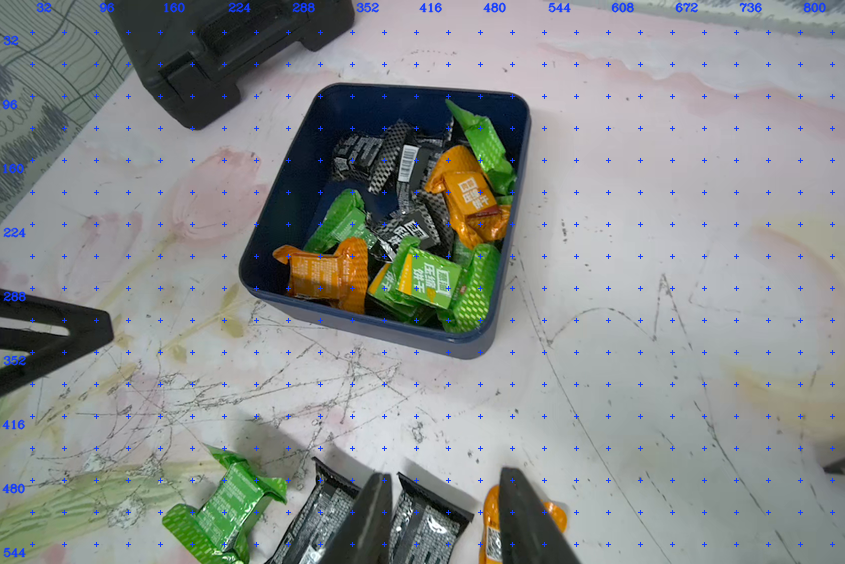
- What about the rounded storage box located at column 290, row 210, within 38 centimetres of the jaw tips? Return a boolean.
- True
